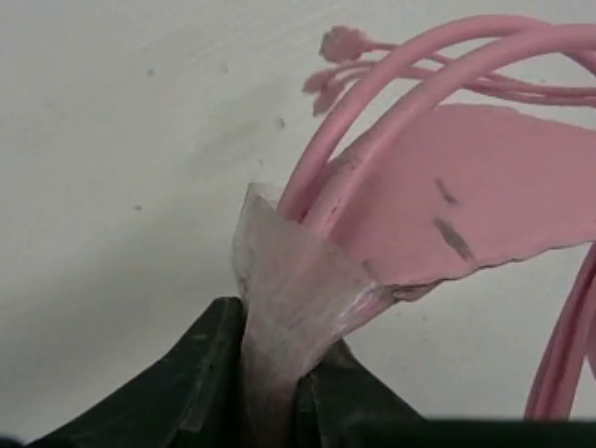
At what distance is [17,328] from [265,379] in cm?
33.0

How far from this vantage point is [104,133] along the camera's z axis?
41.7cm

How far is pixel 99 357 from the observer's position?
1.328 ft

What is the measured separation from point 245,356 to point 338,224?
2.7 centimetres

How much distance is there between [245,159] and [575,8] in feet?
0.81

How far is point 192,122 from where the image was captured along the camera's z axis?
1.399ft

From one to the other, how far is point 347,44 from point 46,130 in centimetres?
18.7

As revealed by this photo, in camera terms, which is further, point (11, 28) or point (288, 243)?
point (11, 28)

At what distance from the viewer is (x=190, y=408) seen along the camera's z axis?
0.289 ft

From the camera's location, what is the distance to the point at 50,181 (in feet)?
1.34

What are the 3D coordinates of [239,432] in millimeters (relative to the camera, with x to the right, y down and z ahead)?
(-9, 34, 114)

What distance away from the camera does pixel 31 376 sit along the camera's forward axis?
398 mm

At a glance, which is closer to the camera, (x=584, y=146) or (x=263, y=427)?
(x=263, y=427)

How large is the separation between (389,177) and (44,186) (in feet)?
1.07

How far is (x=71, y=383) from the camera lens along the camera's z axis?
1.315 feet

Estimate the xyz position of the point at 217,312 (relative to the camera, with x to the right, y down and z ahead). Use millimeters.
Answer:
(-15, 17, 133)

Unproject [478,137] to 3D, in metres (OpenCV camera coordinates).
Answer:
(0.035, -0.017, 0.138)

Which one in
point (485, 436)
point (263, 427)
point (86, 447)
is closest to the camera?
point (485, 436)

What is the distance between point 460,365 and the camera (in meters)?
0.44

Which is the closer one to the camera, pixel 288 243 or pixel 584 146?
pixel 288 243

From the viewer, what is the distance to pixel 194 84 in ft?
1.41

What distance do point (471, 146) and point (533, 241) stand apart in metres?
0.02

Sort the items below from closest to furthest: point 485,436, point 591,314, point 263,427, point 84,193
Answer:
point 485,436
point 263,427
point 591,314
point 84,193
